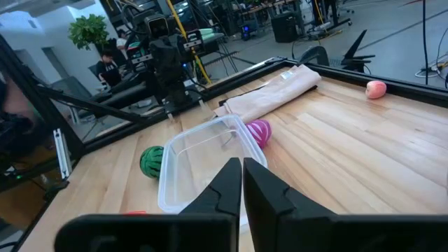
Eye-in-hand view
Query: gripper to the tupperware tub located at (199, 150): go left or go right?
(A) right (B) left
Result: B
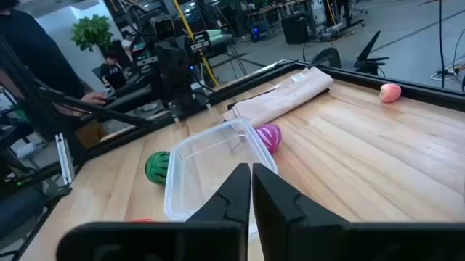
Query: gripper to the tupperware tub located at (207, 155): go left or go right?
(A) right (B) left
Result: B
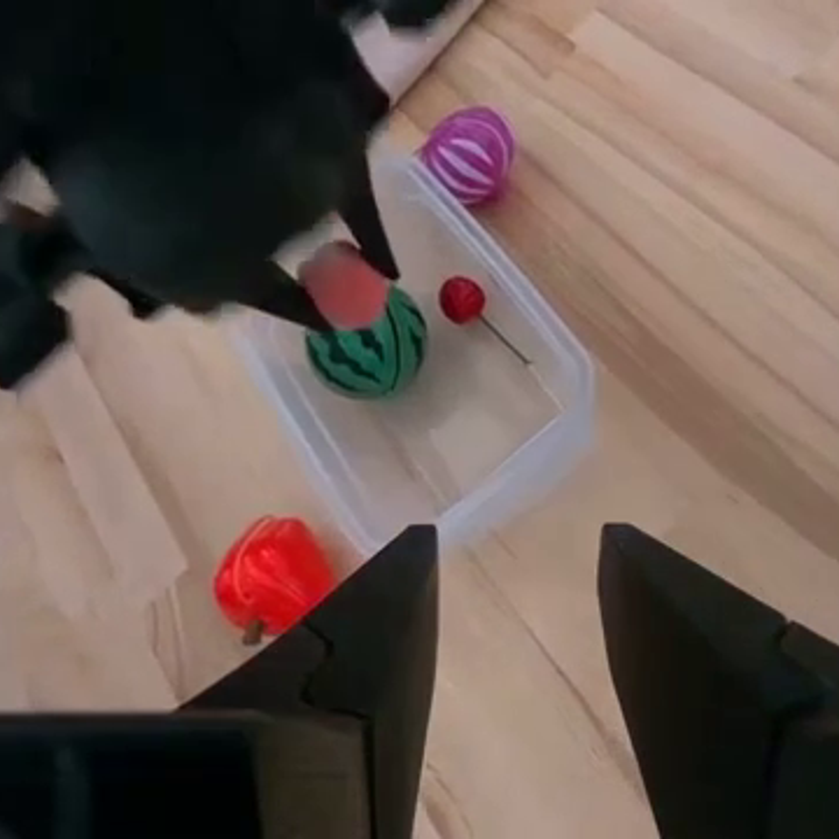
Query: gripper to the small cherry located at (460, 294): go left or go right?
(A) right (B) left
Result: B
